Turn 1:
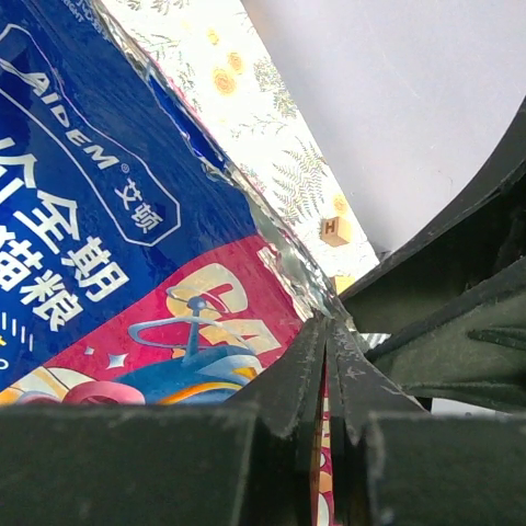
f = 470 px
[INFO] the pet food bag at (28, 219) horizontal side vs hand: Left.
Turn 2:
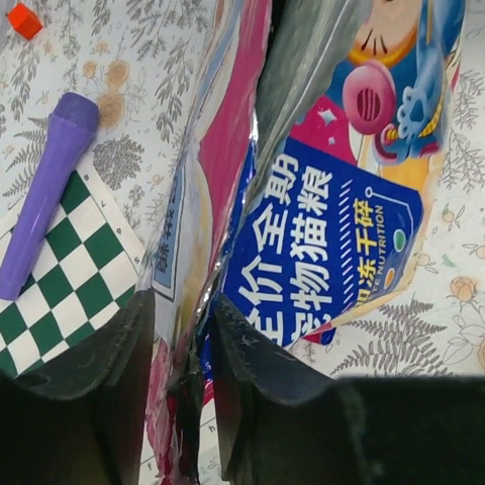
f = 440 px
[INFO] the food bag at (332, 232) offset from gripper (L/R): Right: 2.7 inches.
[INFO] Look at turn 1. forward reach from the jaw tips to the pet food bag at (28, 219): 1.2 inches.
